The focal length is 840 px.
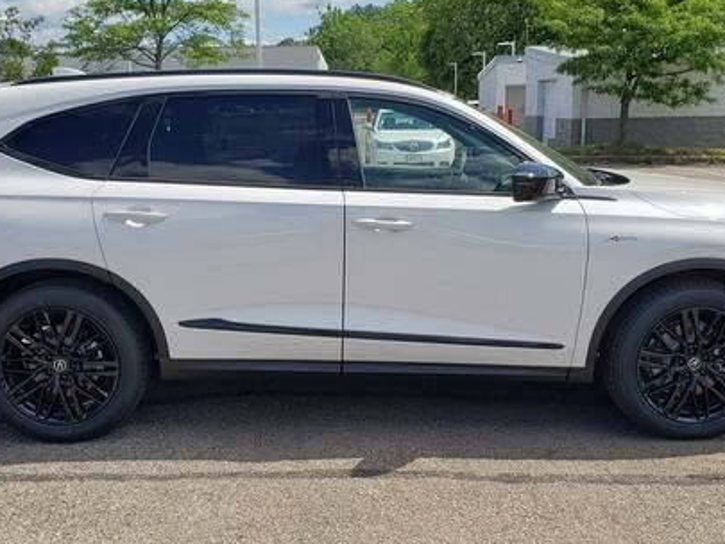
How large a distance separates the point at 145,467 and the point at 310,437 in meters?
0.84

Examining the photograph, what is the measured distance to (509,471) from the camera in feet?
12.9

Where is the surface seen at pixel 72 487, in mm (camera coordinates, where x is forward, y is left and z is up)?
(3780, 1306, -971)

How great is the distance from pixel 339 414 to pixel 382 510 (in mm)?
1151

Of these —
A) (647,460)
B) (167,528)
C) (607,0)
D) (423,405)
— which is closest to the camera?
(167,528)

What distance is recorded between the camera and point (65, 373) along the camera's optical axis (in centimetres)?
422

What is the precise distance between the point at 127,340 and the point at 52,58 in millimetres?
40466

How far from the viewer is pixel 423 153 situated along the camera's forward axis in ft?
13.8

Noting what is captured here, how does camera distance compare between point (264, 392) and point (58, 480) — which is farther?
point (264, 392)

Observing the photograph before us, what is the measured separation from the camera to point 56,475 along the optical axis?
3.91 metres

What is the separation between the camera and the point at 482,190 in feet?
13.7

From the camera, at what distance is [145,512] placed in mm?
3546

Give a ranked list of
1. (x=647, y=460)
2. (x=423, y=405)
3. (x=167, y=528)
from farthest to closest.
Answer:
(x=423, y=405) > (x=647, y=460) > (x=167, y=528)

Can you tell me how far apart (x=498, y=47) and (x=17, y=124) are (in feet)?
193

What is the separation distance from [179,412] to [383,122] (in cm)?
197

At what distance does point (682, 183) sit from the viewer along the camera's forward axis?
4754 mm

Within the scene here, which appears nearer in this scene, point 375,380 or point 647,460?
point 647,460

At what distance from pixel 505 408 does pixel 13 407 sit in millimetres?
2627

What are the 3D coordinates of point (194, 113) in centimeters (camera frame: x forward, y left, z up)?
(425, 86, 81)

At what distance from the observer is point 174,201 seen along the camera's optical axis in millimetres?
4097

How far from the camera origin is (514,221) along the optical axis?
4082 mm

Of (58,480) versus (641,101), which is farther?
(641,101)

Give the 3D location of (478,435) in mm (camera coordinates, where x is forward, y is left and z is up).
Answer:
(4368, -601, -846)
